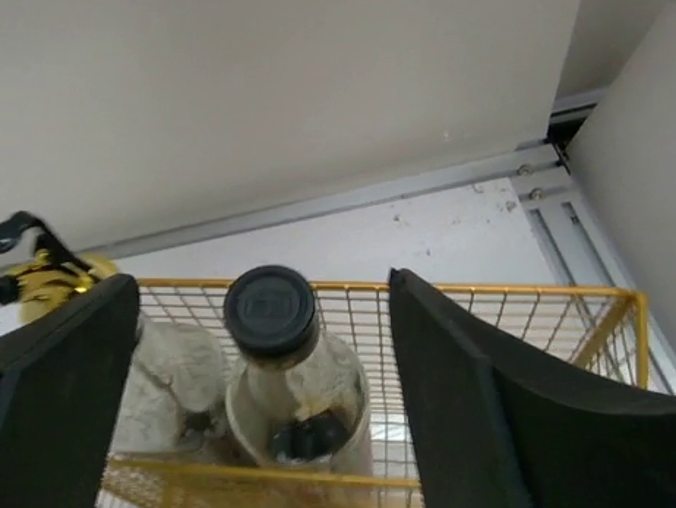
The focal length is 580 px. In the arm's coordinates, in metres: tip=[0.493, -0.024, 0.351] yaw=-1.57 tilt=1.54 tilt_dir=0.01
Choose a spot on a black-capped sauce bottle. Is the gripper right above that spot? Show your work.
Black-capped sauce bottle: at (271, 309)
Where the gripper would land: (294, 361)
Error right in the image ≈ -0.006 m
Error up in the image ≈ 0.014 m
Image right, in the arm's axes = (cos(yaw), sin(yaw)) = (cos(-1.57), sin(-1.57)) = (0.001, -1.000)
Image up, in the arm's axes = (-sin(yaw), cos(yaw)) = (1.000, 0.001)
Move = error right × image right + error up × image up = -0.006 × (0.001, -1.000) + 0.014 × (1.000, 0.001) = (0.014, 0.006) m
Target = tip + move = (0.493, -0.024) + (0.014, 0.006) = (0.507, -0.018) m
Distance to move = √(0.014² + 0.006²) = 0.015 m
Lined up (within 0.02 m)? 0.015 < 0.02, so yes
